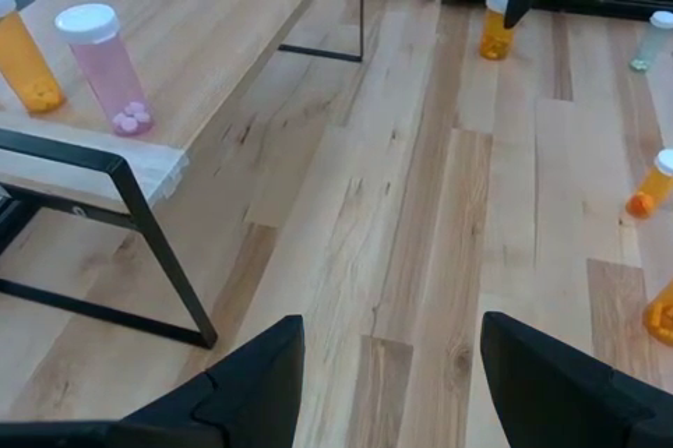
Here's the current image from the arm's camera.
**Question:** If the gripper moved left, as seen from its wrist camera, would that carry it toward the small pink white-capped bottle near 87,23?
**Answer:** yes

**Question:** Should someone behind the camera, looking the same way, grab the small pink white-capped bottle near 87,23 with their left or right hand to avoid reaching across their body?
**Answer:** left

